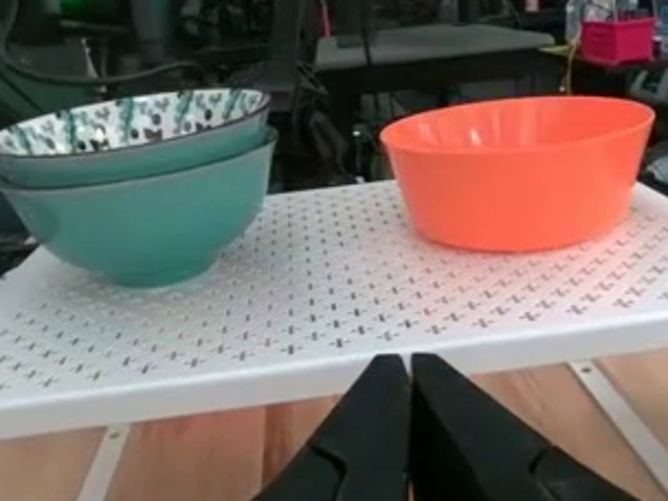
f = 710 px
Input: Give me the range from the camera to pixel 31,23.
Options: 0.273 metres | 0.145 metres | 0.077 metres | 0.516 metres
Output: 0.516 metres
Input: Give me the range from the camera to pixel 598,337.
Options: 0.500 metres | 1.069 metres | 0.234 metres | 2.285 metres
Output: 0.234 metres
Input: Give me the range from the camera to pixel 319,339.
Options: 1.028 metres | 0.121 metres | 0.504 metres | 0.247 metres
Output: 0.247 metres
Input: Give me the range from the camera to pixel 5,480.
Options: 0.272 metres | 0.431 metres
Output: 0.431 metres
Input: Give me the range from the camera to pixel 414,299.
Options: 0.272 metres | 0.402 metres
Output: 0.272 metres
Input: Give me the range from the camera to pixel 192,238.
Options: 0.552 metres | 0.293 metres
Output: 0.293 metres
